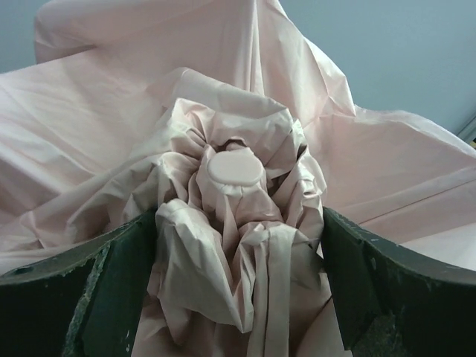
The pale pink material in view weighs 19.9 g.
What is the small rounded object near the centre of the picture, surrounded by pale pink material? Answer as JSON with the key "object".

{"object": "cap"}

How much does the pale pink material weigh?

19.9 g

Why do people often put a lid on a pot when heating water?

A lid keeps heat in, so the water boils sooner.

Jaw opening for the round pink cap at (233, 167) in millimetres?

26 millimetres

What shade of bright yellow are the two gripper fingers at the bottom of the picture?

They're black, not yellow.

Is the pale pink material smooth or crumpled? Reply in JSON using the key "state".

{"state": "crumpled"}

